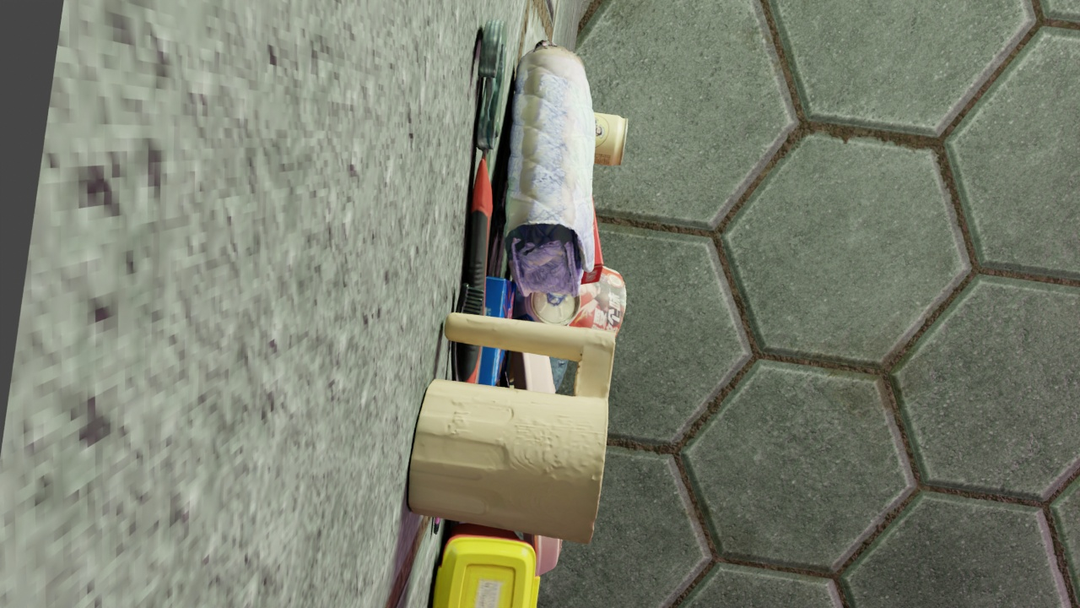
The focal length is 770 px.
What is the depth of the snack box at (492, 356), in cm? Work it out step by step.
Edges: (501, 278), (492, 385)
Real size across the line of sight: about 9.3 cm
Apparent size = sqrt((501 - 492)^2 + (385 - 278)^2) = 107 px
Depth = focal length * real size / apparent size = 770 * 9.3 / 107 = 66.9 cm
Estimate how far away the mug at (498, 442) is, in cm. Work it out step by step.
Edges: (532, 322), (497, 529)
Real size across the line of sight: about 12.3 cm
Apparent size = sqrt((532 - 497)^2 + (529 - 322)^2) = 210 px
Depth = focal length * real size / apparent size = 770 * 12.3 / 210 = 45.1 cm
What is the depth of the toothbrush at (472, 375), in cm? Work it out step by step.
Edges: (463, 283), (437, 532)
Real size across the line of sight: about 17.1 cm
Apparent size = sqrt((463 - 437)^2 + (532 - 283)^2) = 250 px
Depth = focal length * real size / apparent size = 770 * 17.1 / 250 = 52.7 cm
